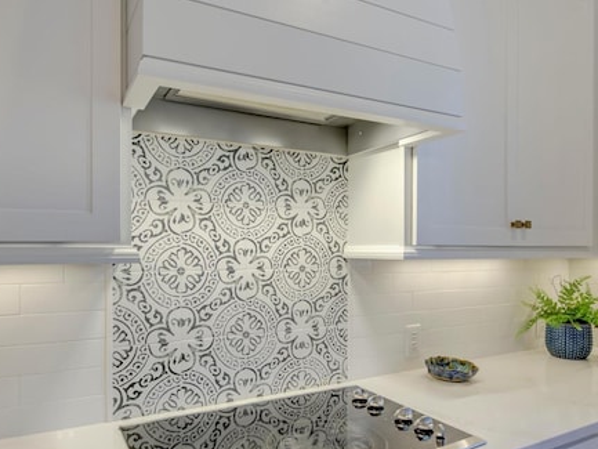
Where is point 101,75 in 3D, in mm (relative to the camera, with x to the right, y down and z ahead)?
(-414, -313, 1033)

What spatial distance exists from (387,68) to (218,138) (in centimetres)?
52

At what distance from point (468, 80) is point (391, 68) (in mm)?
482

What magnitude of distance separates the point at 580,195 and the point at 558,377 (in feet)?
2.27

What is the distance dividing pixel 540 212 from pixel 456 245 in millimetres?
434

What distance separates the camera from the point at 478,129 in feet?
5.14

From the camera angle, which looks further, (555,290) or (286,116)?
(555,290)

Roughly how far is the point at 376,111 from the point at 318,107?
0.16 meters

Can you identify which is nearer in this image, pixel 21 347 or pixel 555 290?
pixel 21 347

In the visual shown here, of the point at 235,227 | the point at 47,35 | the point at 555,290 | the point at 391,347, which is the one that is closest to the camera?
the point at 47,35

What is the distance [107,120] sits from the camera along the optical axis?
103 cm

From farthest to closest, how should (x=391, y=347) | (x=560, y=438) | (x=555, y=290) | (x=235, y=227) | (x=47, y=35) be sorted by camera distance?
(x=555, y=290) > (x=391, y=347) > (x=235, y=227) > (x=560, y=438) > (x=47, y=35)

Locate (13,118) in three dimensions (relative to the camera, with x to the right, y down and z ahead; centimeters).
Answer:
(-55, -21, 95)

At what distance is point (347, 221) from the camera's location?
168 cm

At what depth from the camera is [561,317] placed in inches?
77.4

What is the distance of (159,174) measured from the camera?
1.37 m

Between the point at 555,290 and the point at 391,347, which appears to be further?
the point at 555,290

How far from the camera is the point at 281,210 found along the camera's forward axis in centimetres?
156

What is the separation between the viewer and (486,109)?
1.58 m

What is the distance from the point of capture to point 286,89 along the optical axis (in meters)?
1.06

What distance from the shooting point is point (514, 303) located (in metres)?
2.09

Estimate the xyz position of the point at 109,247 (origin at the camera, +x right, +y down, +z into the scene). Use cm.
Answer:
(-40, 5, 103)

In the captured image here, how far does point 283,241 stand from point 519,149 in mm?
878
